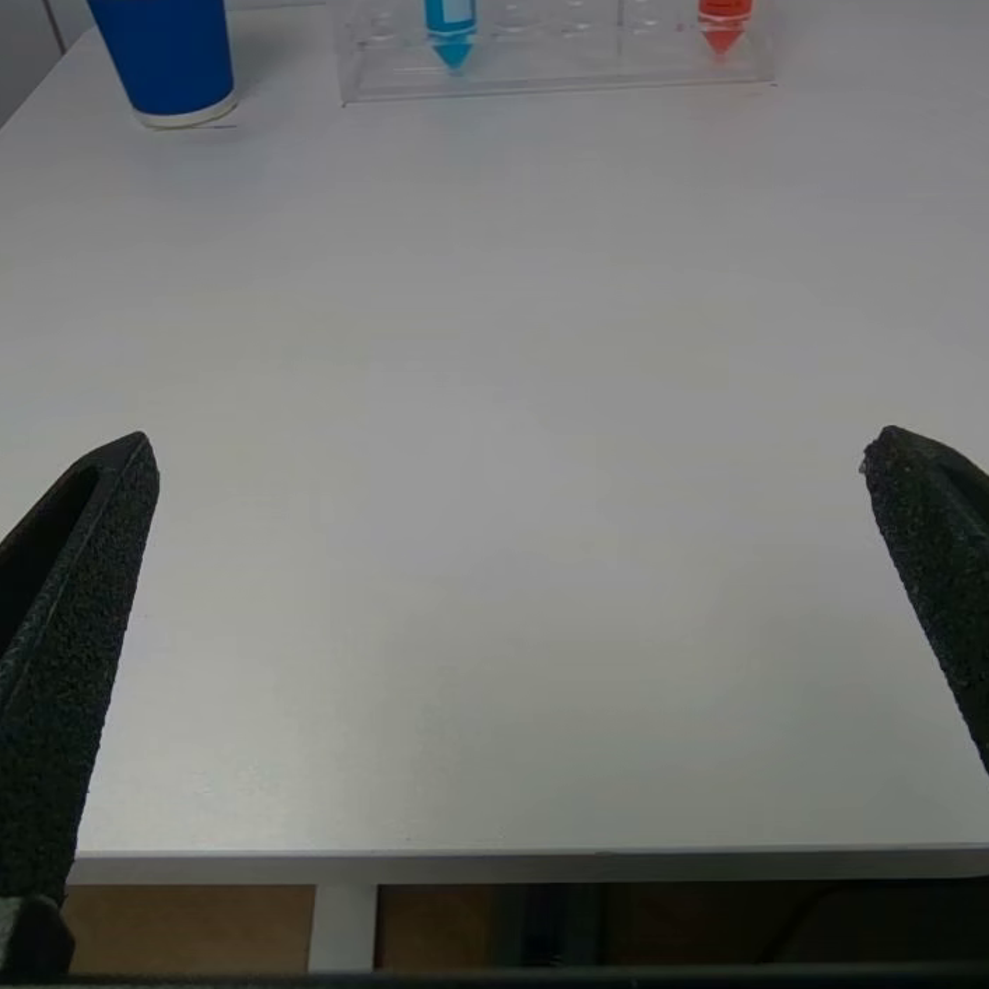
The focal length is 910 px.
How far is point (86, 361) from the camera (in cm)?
36.5
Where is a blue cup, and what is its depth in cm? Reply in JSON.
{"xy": [164, 31], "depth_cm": 46.2}
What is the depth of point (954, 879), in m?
0.222
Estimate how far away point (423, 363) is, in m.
0.349
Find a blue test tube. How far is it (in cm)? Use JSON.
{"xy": [451, 38], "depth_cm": 50.9}
